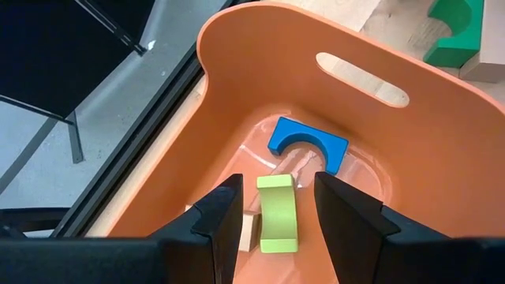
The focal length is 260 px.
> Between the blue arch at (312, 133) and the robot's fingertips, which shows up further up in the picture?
The blue arch at (312, 133)
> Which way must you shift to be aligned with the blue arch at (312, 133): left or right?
Right
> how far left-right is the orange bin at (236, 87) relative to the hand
0.025 m to the left
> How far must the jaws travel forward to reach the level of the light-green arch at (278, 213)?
0.084 m
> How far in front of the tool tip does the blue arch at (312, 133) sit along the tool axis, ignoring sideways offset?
0.103 m
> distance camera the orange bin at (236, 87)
0.204 m
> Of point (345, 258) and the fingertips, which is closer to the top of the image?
The fingertips
